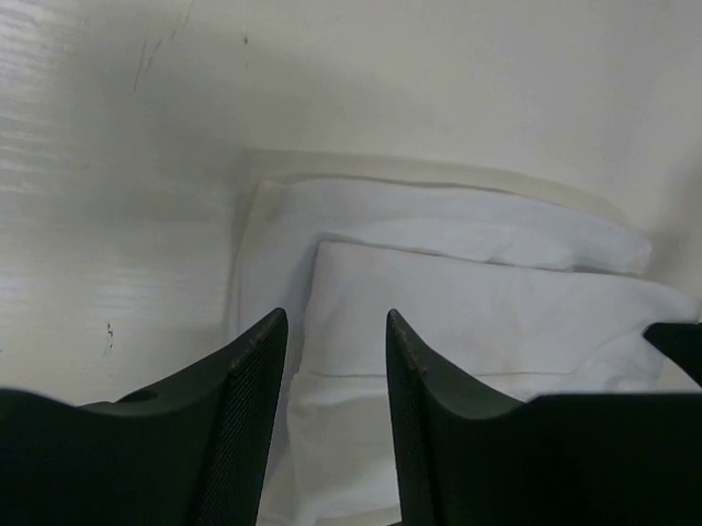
**Question:** Which has the larger distance to the camera, the point at (638, 15) or the point at (92, 53)?
**Answer:** Of the point at (638, 15) and the point at (92, 53), the more distant from the viewpoint is the point at (638, 15).

**Question:** How far from the camera would you say the point at (341, 397) is in cm?
**Answer:** The picture puts the point at (341, 397) at a depth of 20.3 centimeters.

**Question:** How far is the point at (234, 45) from where the picture was taken in cm?
**Answer:** Relative to the camera, the point at (234, 45) sits at a depth of 15.5 centimeters.

**Question:** The point at (341, 397) and the point at (638, 15): distance in cm?
**Answer:** The distance from the point at (341, 397) to the point at (638, 15) is 26.8 centimeters.

**Question:** Along the viewing direction, how far away is the point at (167, 276) in cm?
**Answer:** From where the picture was taken, the point at (167, 276) is about 17.4 centimeters away.

**Question:** I want to know how far the point at (302, 317) is from the camera. In cm, please.
**Answer:** From the viewpoint of this photo, the point at (302, 317) is 21.2 centimeters away.

**Question:** How far do you reckon the point at (234, 45) is from the point at (92, 53) in cm?
**Answer:** A straight line from the point at (234, 45) to the point at (92, 53) would be 4.6 centimeters long.

**Question:** Now find how far the point at (167, 276) is from the point at (562, 119). In cm, please.
**Answer:** The actual distance between the point at (562, 119) and the point at (167, 276) is close to 22.6 centimeters.

